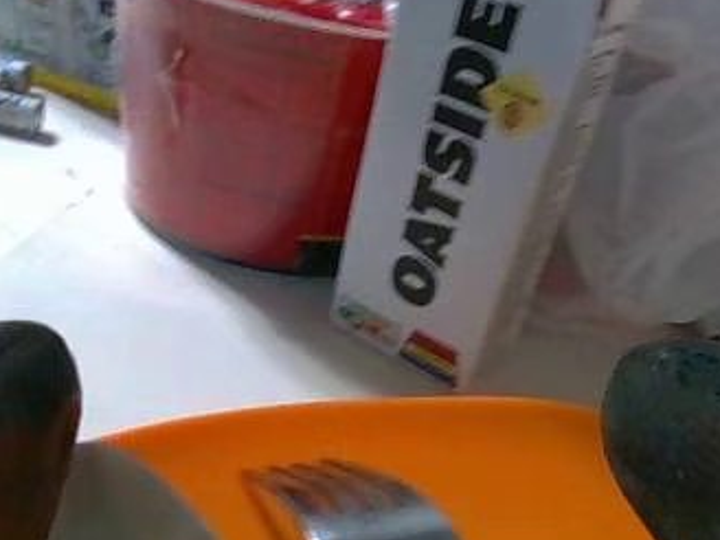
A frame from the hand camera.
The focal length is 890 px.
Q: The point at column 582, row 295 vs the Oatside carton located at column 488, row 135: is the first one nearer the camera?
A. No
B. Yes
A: A
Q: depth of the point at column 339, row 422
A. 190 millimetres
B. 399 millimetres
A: A
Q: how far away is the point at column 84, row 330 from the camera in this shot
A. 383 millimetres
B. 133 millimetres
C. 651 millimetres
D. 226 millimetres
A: D
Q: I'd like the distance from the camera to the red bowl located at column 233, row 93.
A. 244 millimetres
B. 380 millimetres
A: A
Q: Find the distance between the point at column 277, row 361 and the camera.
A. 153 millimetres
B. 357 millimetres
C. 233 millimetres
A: C
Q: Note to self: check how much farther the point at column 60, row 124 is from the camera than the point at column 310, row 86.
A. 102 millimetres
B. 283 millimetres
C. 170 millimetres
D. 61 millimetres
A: A
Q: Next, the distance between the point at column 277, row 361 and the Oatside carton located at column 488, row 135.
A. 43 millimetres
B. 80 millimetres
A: B
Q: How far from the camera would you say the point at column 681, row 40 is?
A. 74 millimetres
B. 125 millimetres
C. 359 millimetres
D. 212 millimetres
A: D
